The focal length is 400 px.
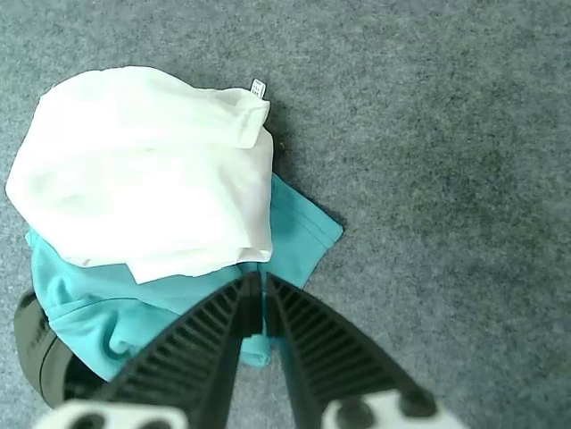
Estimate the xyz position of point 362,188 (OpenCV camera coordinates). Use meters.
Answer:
(0.056, -0.015, 0.272)

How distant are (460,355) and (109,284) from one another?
22.7 cm

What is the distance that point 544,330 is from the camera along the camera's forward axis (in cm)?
26.6

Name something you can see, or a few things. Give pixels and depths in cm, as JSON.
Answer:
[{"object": "teal shirt", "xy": [299, 228], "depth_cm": 26.6}, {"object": "folded white shirt", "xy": [144, 179], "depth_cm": 21.9}, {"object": "dark cloth", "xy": [36, 353], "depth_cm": 24.6}]

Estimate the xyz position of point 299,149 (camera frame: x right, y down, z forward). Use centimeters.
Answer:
(1.4, -4.2, 27.6)

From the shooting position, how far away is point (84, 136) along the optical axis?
22.1 centimetres

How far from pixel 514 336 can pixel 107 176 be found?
0.271 metres

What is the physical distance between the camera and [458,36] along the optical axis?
26.7cm

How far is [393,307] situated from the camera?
0.272 metres

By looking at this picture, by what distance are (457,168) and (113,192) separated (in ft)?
0.695

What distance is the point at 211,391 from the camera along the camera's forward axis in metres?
0.084

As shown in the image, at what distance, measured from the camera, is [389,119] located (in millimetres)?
270

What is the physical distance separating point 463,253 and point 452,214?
1.05 inches

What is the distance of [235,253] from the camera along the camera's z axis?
216 mm

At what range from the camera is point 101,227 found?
220 mm
